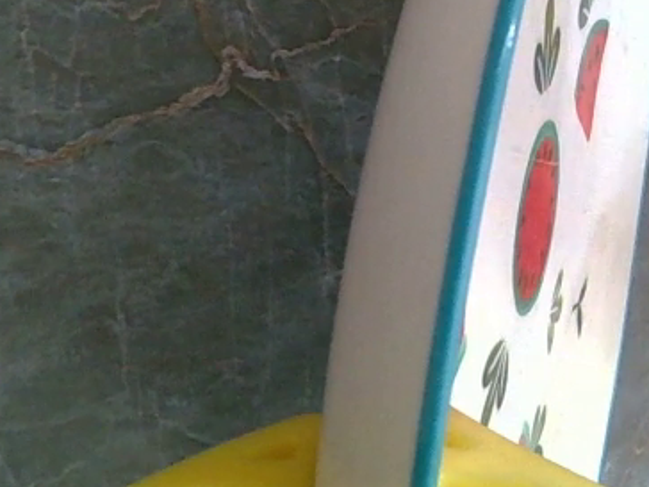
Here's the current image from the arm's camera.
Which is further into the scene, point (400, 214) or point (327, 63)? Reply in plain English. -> In this photo, of point (400, 214) and point (327, 63), the more distant one is point (327, 63).
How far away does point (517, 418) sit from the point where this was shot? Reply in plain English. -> Point (517, 418) sits 15.6 cm from the camera.
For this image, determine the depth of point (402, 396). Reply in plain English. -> Looking through the camera, point (402, 396) is about 5.6 cm away.
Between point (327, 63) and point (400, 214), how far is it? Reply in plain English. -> The vector from point (400, 214) to point (327, 63) has a length of 9.6 cm.
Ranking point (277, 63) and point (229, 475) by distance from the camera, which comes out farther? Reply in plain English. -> In this photo, of point (277, 63) and point (229, 475), the more distant one is point (277, 63).
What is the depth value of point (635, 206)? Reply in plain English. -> Looking through the camera, point (635, 206) is about 22.1 cm away.
